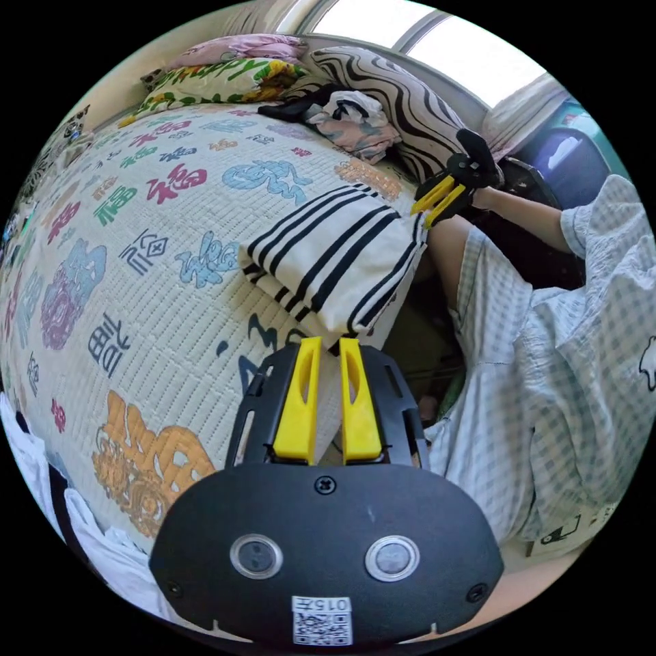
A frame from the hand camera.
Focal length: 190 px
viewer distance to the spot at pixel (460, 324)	38.8 cm
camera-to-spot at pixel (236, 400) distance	19.6 cm
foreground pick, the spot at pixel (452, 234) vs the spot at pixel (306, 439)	The spot at pixel (306, 439)
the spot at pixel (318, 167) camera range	36.1 cm
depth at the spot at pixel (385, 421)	7.0 cm
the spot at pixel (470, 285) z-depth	36.7 cm
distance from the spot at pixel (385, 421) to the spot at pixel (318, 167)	53.4 cm
